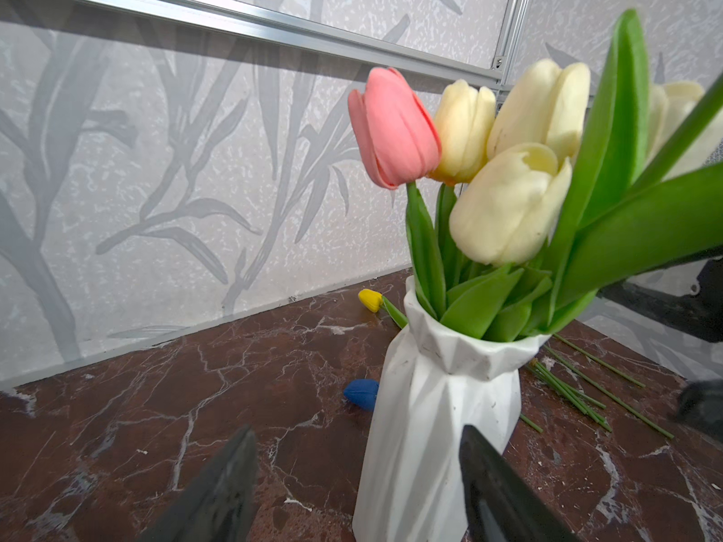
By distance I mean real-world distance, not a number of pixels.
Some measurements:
Can you estimate how far the spot at x=443, y=319 is from the spot at x=448, y=54? Reply in plain English.
I get 63.5 cm.
Estimate how far from the lens the spot at x=298, y=154 is. Reply in plain English.
Estimated at 50.0 cm.
Which object has the greater depth, the spot at x=702, y=524 or the spot at x=557, y=181? Reply in plain English.
The more distant is the spot at x=702, y=524.
Not the pixel distance, the real one: how far is the spot at x=557, y=181 from the spot at x=702, y=524? Reply in plain English.
Straight line: 44.2 cm.
distance from the spot at x=298, y=154 to the spot at x=109, y=164? Reply in plain English.
I'd say 25.1 cm.
